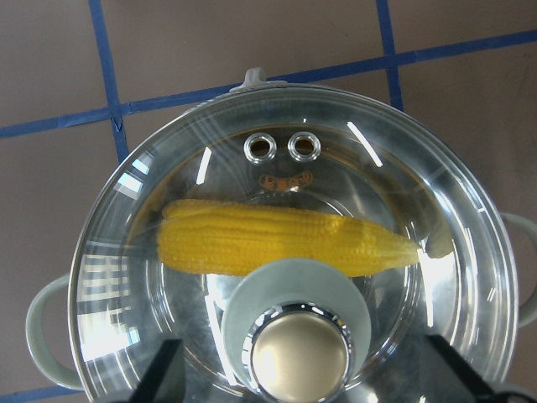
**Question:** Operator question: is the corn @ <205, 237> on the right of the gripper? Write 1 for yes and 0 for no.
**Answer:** 0

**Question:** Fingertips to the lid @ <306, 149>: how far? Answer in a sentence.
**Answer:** That's about 11.1 cm.

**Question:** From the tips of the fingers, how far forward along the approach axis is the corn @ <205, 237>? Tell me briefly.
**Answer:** Estimated 9.3 cm.

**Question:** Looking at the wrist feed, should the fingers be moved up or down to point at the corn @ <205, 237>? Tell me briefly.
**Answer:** Up in the wrist-cam view.

